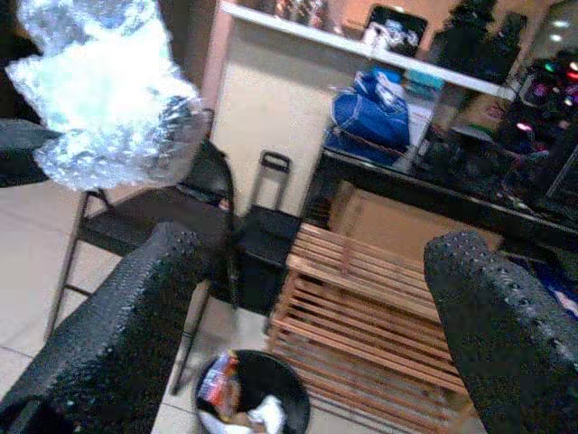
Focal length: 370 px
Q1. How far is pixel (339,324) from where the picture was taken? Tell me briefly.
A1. Maybe 101.1 centimetres.

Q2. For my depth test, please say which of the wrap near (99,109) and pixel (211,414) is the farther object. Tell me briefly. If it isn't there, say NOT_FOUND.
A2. Pixel (211,414) lies farther out.

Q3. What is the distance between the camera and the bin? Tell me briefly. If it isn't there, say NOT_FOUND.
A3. Somewhere near 84.9 centimetres.

